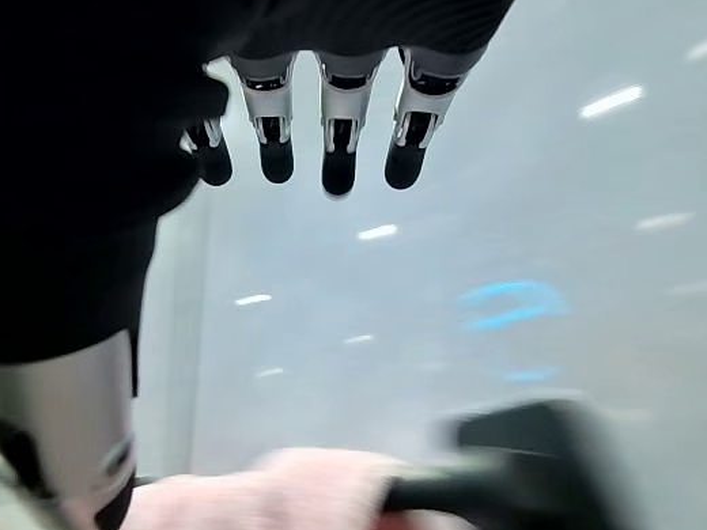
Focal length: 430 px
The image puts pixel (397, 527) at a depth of 0.19 m.
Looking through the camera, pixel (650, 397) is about 0.20 m away.
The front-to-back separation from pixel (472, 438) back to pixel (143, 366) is 0.23 m.
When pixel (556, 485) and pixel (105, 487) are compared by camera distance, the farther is pixel (556, 485).
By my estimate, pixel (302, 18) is 0.08 m from the camera.
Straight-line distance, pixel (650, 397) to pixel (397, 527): 0.12 m.
